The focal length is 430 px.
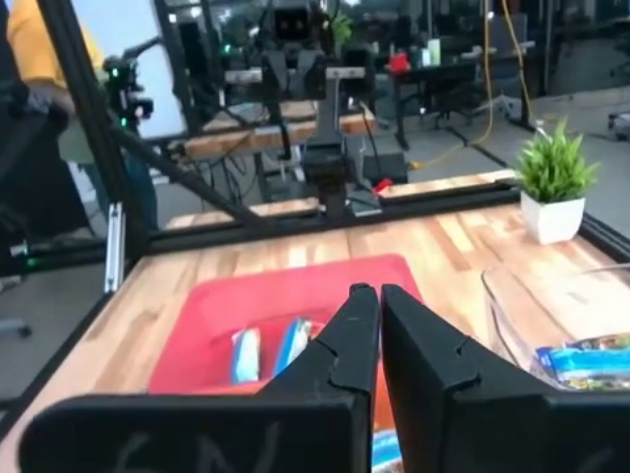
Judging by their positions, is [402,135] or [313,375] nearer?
[313,375]

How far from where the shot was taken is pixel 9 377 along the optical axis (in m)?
1.923

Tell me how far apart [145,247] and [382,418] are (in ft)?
1.897

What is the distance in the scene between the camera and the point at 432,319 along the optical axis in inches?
3.23

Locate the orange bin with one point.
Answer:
(385,405)

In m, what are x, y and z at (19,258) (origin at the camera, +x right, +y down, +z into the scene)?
(-0.532, 0.039, 0.806)

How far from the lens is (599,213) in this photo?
2.384 metres

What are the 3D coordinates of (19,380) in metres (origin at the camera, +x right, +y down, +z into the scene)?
(-1.249, 0.609, 1.892)

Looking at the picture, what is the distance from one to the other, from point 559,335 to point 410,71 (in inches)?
153.16

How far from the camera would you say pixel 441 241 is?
676 mm

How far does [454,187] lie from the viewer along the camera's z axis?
84.2cm

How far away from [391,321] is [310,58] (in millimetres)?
465

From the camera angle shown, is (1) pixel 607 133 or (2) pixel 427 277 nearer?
(2) pixel 427 277

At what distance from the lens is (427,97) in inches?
168.39

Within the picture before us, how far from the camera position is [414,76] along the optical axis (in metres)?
3.947

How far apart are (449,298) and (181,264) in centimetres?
45.0

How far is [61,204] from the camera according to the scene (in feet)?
10.832

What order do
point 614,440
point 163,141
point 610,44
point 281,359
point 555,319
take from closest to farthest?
point 614,440
point 281,359
point 555,319
point 163,141
point 610,44
